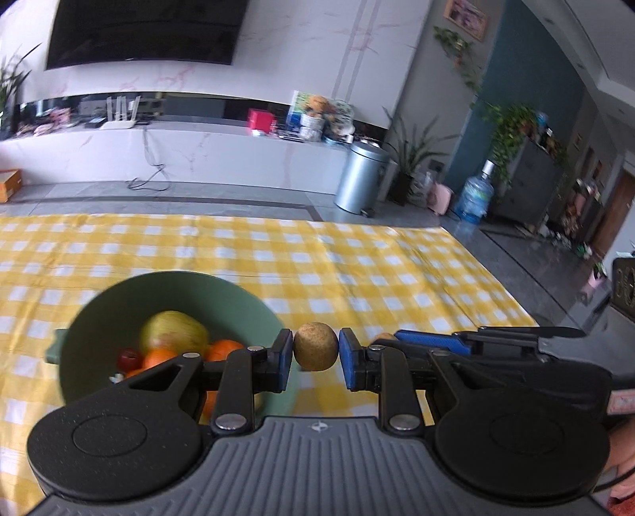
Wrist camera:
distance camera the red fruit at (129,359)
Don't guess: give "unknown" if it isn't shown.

roughly 224 mm

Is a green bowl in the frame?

yep

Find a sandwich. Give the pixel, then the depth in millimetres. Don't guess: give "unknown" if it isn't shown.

unknown

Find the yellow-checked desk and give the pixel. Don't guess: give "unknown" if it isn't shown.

(357,270)

